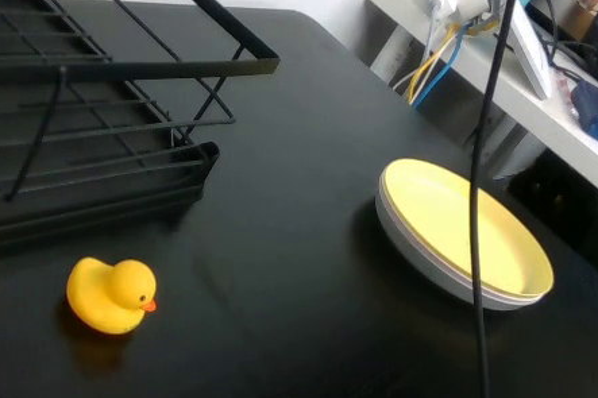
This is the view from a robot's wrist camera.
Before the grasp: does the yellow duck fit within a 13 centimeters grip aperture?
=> yes
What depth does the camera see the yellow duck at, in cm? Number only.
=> 49.4
